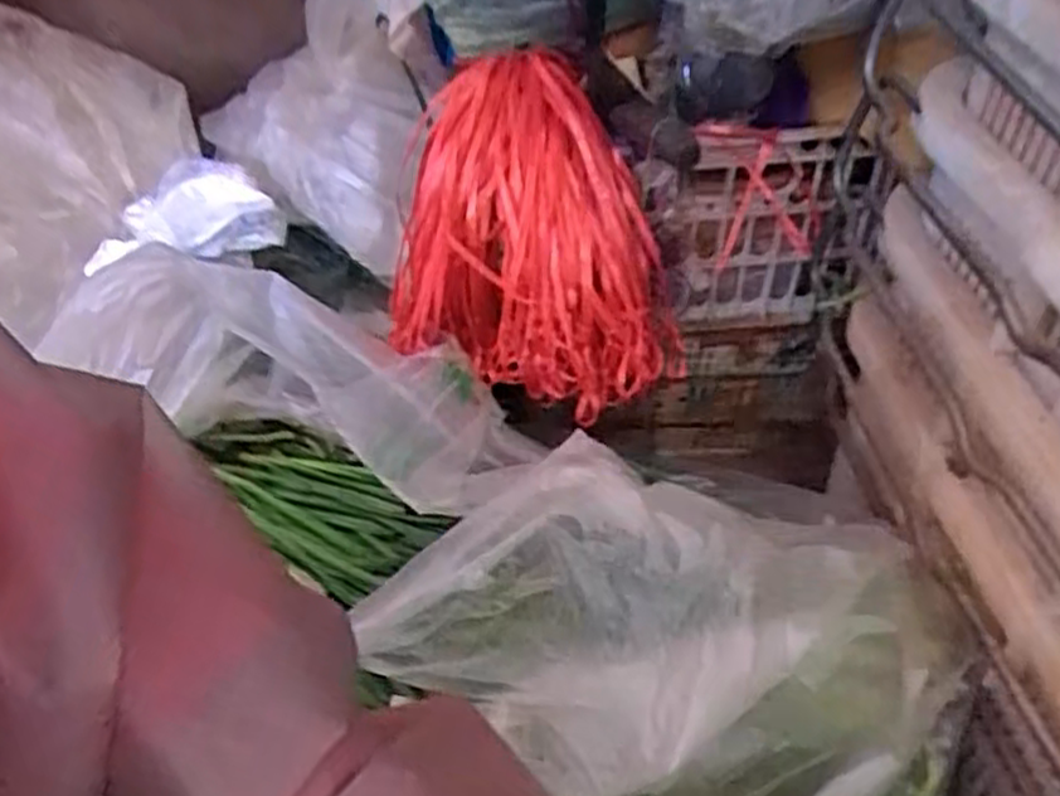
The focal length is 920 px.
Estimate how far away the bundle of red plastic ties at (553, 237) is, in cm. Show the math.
Opposite edges: (537, 47), (537, 400)
Physical span ≈ 24.9 cm
Apparent span = 400 - 47 = 353 px
Distance from the camera = focal length × physical span / apparent span = 920 × 24.9 / 353 = 64.9 cm
